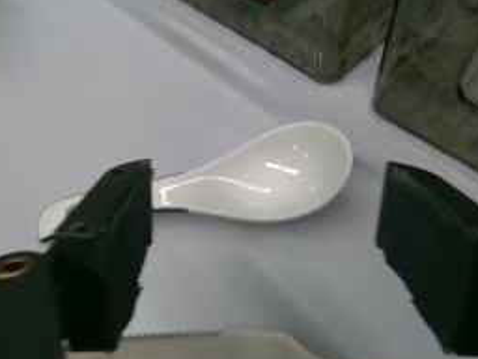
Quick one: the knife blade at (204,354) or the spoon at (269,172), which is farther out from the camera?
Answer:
The spoon.
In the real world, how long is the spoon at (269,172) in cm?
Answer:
Roughly 6.6 centimetres.
